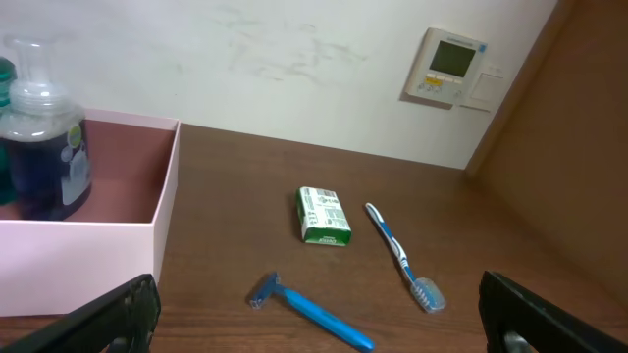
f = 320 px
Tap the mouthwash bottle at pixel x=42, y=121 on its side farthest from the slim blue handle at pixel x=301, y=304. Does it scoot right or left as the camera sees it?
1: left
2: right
2: right
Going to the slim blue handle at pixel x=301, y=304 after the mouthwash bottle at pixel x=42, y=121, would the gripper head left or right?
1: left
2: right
2: right
